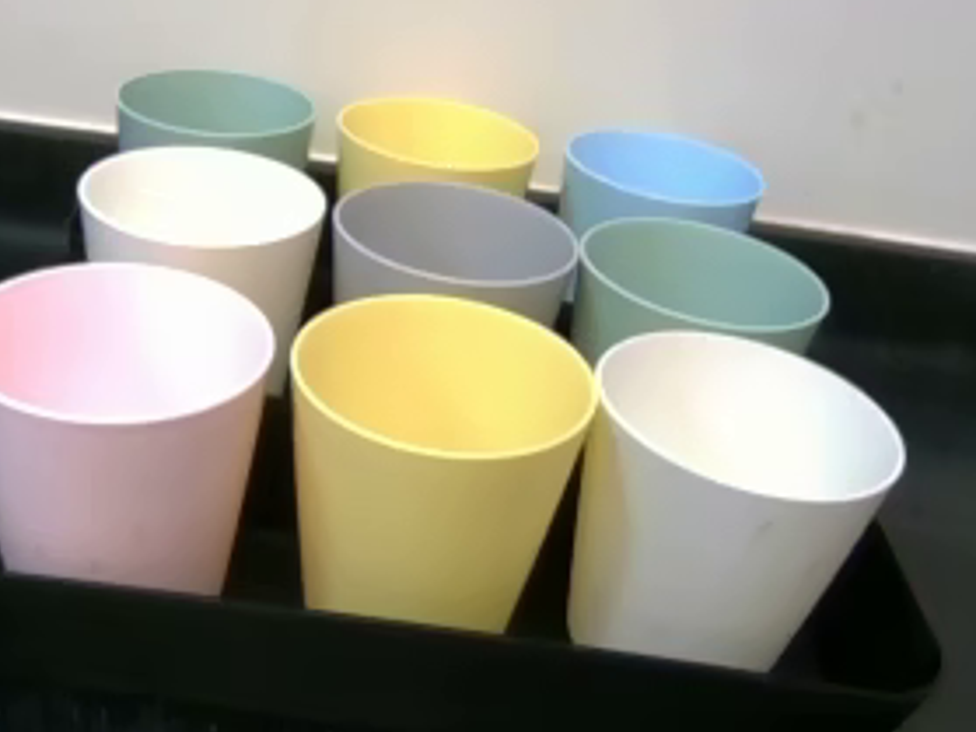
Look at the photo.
Estimate depth: the grey cup at 435,236. Tell me briefly. 389 millimetres.
What's the yellow cup at 442,397's width? Tell me briefly. I'd put it at 64 millimetres.
What depth does the camera see the yellow cup at 442,397 at? Tell me briefly. Its depth is about 317 millimetres.
